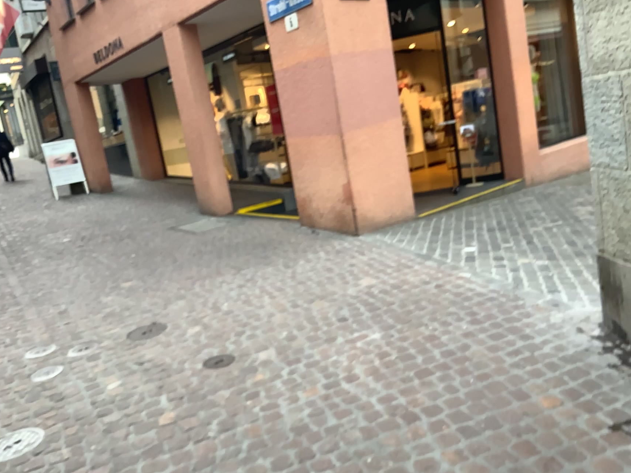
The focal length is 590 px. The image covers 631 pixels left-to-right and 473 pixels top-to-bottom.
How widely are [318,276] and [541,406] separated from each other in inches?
99.9

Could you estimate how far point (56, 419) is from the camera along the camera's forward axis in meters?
3.16

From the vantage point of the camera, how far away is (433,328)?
3529 millimetres

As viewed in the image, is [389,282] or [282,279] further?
[282,279]

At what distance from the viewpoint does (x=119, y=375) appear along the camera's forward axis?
3.60 m

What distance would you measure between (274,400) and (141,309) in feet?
6.98

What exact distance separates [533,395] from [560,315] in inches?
36.2

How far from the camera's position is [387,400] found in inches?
111

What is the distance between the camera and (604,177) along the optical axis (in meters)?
2.84

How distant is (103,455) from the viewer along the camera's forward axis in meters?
2.76

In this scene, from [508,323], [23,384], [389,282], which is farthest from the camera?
[389,282]

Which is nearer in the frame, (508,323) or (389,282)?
(508,323)

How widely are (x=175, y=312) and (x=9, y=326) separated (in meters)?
1.46

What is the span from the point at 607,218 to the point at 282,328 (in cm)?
205

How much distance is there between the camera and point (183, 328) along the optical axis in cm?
420

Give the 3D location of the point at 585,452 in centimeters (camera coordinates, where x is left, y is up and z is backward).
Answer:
(-101, -81, -225)

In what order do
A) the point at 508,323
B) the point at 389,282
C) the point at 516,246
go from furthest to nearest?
the point at 516,246 > the point at 389,282 > the point at 508,323

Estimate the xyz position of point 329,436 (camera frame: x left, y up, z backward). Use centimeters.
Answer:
(-6, -88, -261)

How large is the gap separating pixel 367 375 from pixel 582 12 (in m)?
2.05

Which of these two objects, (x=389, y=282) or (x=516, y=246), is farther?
(x=516, y=246)

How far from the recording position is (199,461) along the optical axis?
102 inches

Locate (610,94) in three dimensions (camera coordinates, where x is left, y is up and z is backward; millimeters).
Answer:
(-1321, 636, -2677)

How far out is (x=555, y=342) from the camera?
3101 mm
